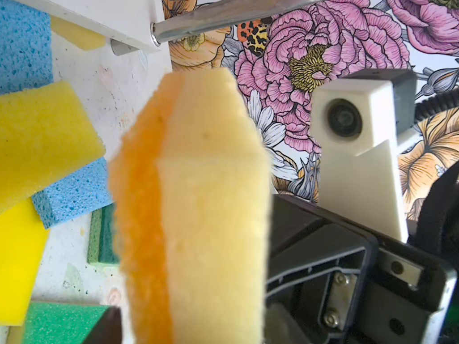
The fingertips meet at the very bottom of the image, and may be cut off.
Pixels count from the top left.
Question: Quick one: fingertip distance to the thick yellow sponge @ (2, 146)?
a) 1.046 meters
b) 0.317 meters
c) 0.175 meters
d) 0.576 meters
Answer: c

